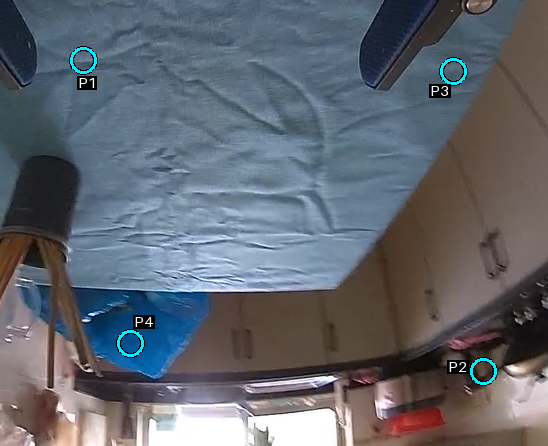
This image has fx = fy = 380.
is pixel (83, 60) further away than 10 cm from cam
yes
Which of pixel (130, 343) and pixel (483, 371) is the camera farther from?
pixel (483, 371)
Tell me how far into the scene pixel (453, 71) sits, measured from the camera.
31.2 cm
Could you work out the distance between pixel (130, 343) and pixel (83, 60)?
79.0 cm
